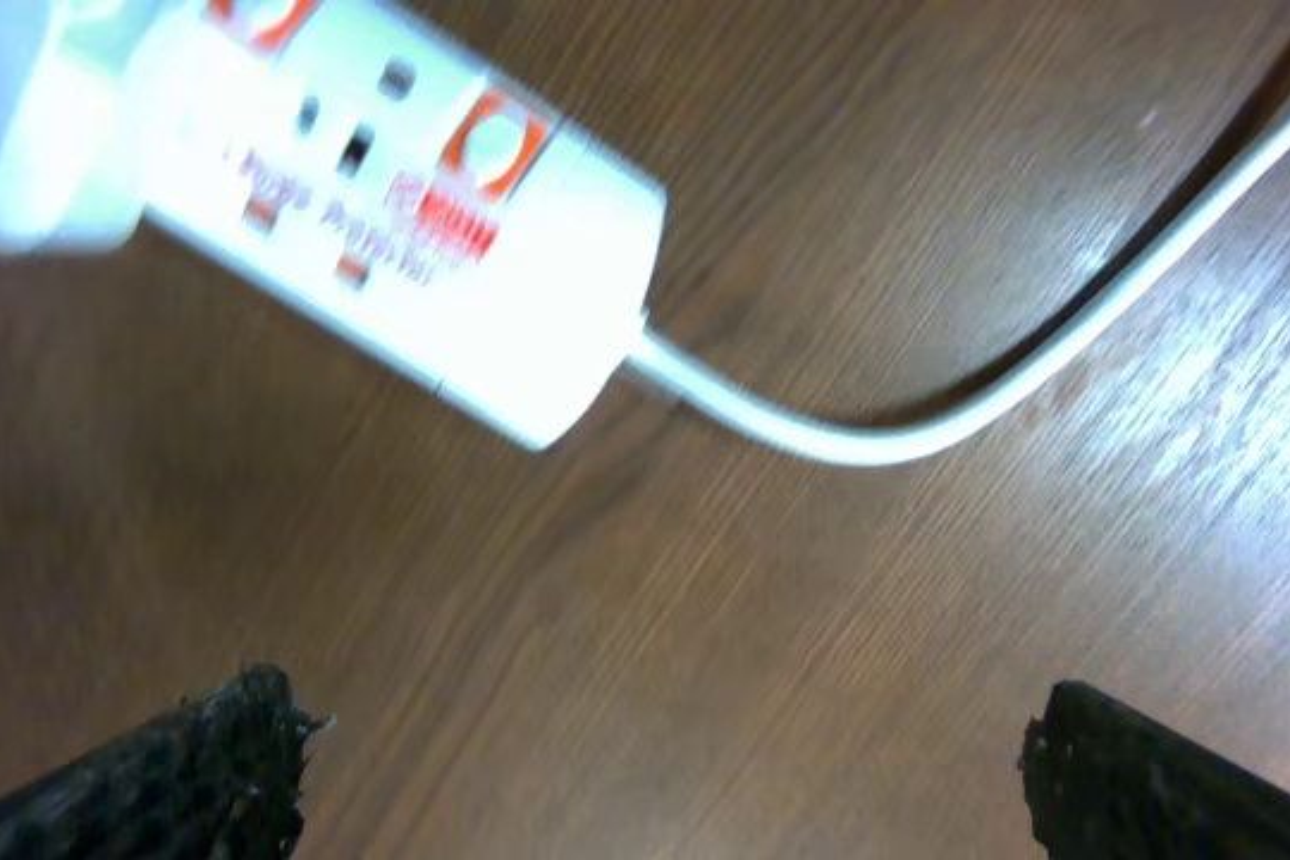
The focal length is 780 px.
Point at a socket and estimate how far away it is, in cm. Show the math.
Location: (371, 175)
Endpoints: (313, 319), (473, 55)
Size in the image = sqrt((473 - 313)**2 + (319 - 55)**2) = 309 px
True size ~ 7.0 cm
Depth = focal length * true size / size in the image = 780 * 7.0 / 309 = 17.7 cm
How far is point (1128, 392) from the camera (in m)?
0.22
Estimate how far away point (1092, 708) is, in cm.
8.3
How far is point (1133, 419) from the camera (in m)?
0.22
